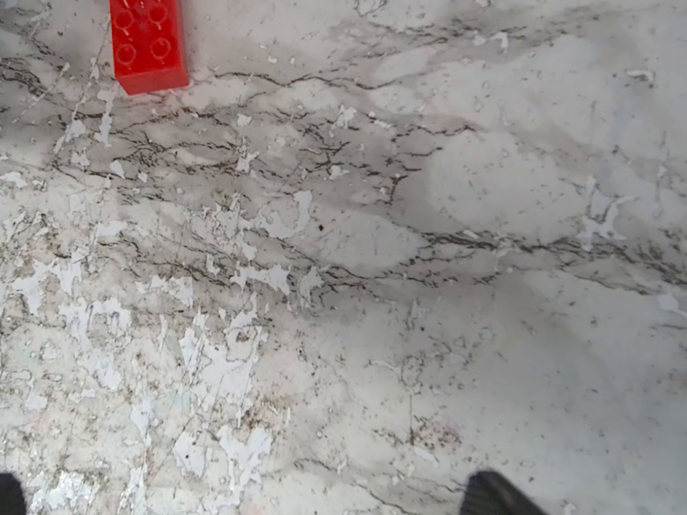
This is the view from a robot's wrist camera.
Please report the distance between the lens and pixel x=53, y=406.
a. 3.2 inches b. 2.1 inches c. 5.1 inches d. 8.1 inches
d
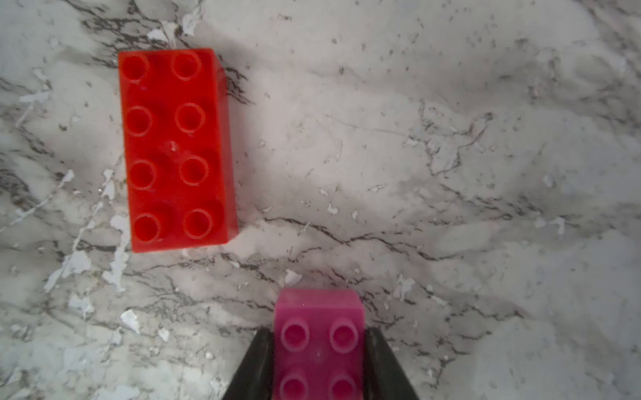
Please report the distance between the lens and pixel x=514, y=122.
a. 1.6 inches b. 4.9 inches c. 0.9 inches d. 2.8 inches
b
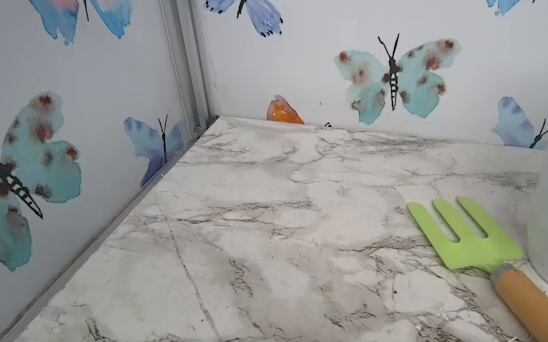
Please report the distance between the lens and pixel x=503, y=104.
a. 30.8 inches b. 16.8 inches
b
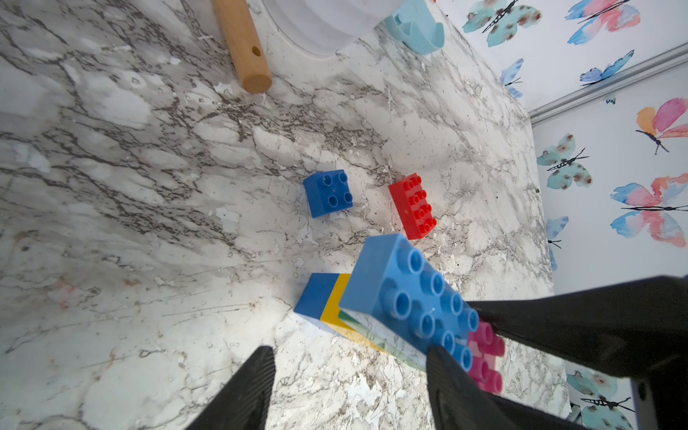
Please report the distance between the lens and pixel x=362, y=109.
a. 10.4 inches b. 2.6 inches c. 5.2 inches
a
